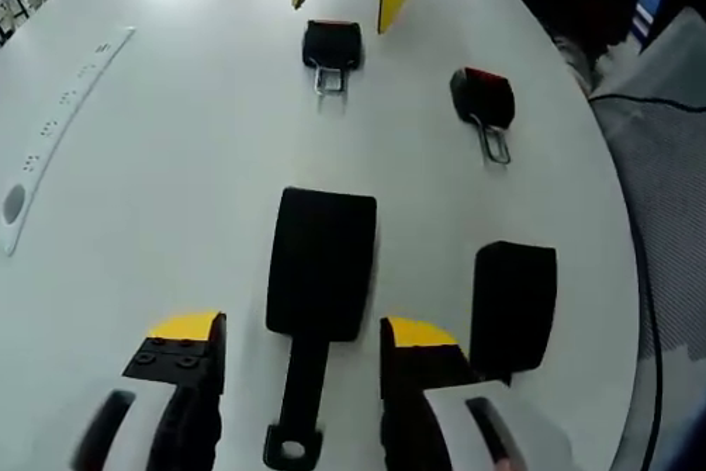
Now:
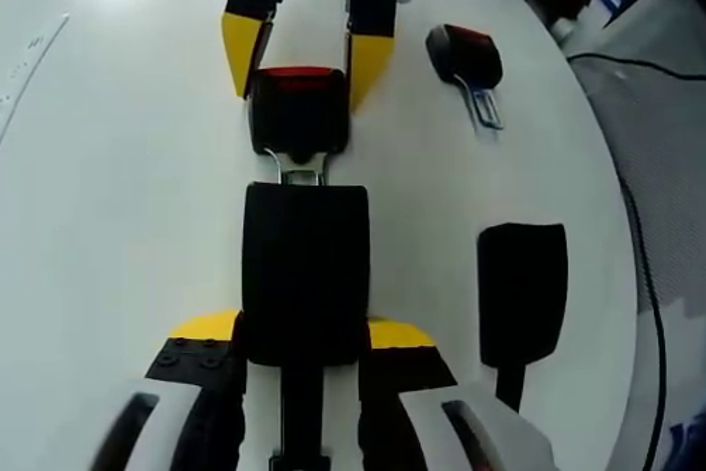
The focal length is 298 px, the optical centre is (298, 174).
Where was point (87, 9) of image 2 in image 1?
[152, 21]
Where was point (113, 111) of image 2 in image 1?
[175, 116]
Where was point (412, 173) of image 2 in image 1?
[424, 194]
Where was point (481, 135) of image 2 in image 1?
[490, 167]
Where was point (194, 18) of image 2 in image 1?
[251, 45]
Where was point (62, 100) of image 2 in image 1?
[127, 100]
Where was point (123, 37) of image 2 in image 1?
[185, 52]
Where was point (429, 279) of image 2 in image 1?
[429, 283]
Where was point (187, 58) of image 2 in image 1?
[243, 79]
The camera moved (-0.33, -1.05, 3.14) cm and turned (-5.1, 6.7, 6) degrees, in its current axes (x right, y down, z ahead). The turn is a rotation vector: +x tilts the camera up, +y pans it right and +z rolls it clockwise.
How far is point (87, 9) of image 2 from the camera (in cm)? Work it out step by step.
In image 1: (152, 21)
Lens distortion: too large to triangulate
Depth ≈ 22.0 cm
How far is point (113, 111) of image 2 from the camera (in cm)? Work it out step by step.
In image 1: (175, 116)
Lens distortion: too large to triangulate
Depth ≈ 16.3 cm
